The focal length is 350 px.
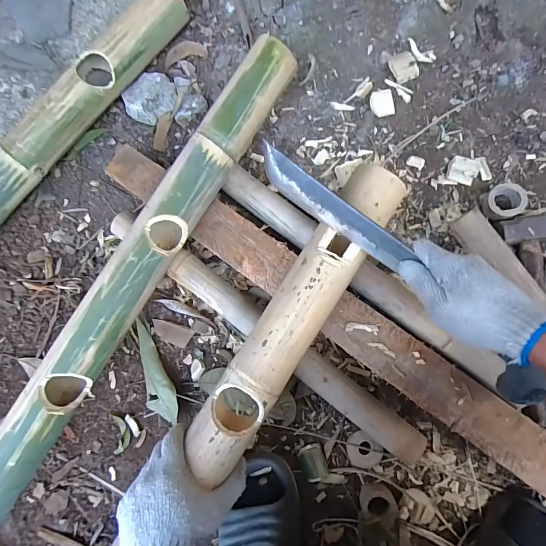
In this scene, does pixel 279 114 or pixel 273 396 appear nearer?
pixel 273 396

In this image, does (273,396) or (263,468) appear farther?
(263,468)

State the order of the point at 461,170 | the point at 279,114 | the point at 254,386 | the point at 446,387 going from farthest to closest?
the point at 279,114 > the point at 461,170 > the point at 446,387 > the point at 254,386

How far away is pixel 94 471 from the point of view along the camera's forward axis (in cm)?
52.2

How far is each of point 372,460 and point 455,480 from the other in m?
0.112

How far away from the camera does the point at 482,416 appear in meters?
0.432

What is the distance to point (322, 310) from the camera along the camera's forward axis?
41.3cm

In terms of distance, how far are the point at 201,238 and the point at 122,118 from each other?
271 millimetres

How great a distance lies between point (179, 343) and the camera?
0.538 m

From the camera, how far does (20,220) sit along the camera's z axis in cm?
56.8

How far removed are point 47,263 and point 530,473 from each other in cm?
73.4

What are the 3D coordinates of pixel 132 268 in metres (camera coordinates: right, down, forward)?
(-0.175, -0.006, 0.436)

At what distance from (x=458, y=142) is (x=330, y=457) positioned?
494 mm

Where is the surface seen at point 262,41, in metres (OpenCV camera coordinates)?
(-0.014, -0.300, 0.453)

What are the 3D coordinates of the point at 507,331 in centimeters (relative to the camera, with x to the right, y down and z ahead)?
(20.9, 5.2, 31.1)

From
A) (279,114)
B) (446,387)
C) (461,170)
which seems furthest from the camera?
(279,114)

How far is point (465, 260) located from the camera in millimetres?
348

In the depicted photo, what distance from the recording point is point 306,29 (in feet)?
1.811

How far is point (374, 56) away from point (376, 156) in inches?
6.07

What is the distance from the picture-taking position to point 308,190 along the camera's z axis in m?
0.405

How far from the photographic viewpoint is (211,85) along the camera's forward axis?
0.582 m

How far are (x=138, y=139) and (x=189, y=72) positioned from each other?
14.1 cm

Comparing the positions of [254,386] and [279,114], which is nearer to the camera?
[254,386]
